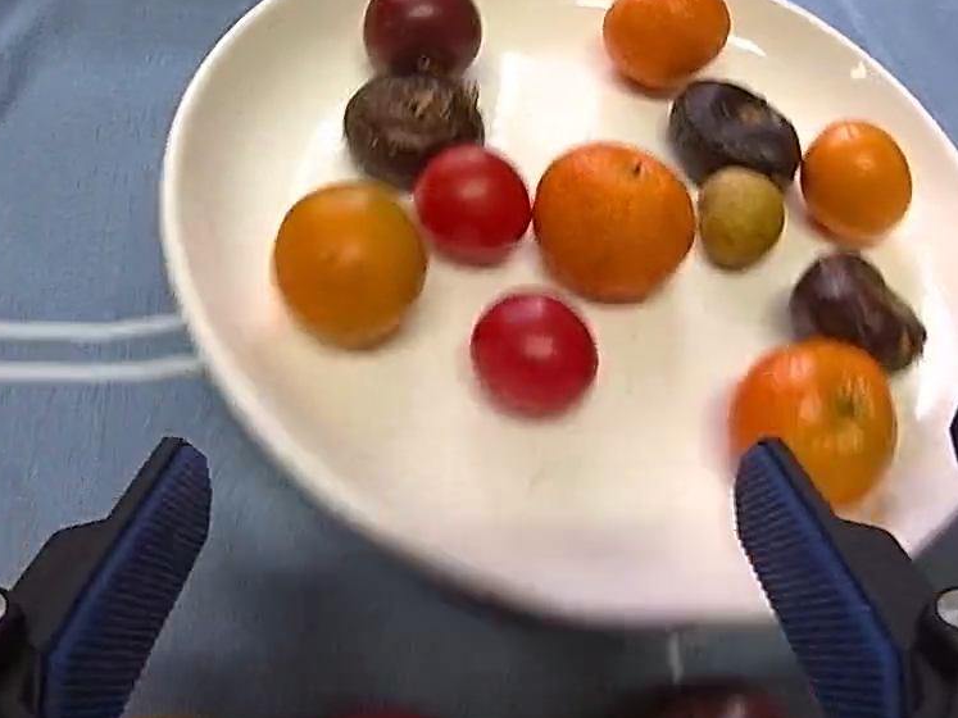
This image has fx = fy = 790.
In this shot, the vertical image direction of the white plate at (591,514) with respect to the yellow-green fruit at (740,208) is down.
The white plate at (591,514), when compared with the yellow-green fruit at (740,208) in the photo, sits on the left.
Vertical direction of the white plate at (591,514) from the orange fruit at (612,219) in the frame: down
